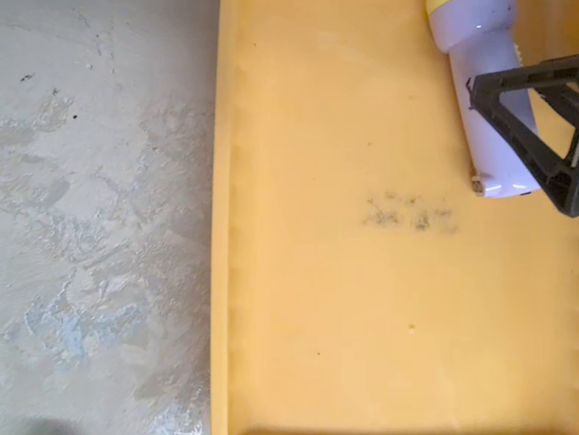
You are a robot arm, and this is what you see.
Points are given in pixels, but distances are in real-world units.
I want to know how far the spot at pixel [145, 131] is from the spot at pixel [170, 244]. Roughly is fine. Reply in plain English.
Answer: It's about 64 mm.
Camera distance of the spot at pixel [34, 263]? Roughly is fine. Reply in plain English.
Answer: 271 mm.
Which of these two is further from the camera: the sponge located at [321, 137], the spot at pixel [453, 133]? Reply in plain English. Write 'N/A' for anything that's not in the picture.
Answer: N/A
I'd like the distance from the camera to the shallow yellow-orange rectangular plastic tray located at [223, 230]. Roughly is fine. Reply in plain English. Write 'N/A' for anything that's not in the picture.
Answer: Somewhere near 219 mm.
